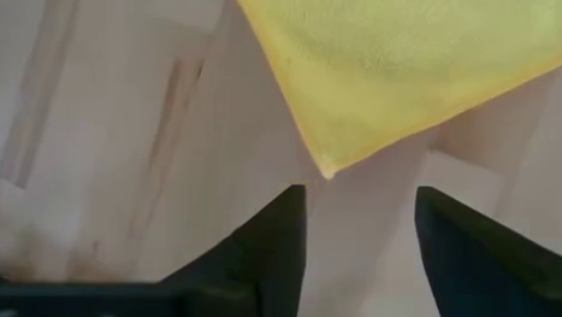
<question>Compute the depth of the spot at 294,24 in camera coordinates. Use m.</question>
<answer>0.208 meters</answer>
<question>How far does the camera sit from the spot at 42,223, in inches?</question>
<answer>10.5 inches</answer>
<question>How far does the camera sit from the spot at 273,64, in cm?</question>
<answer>21.2 centimeters</answer>
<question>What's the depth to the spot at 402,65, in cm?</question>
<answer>19.6 centimeters</answer>
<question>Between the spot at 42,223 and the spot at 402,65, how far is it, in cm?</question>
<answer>24.4 centimeters</answer>
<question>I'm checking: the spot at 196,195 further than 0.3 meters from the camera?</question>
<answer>No</answer>
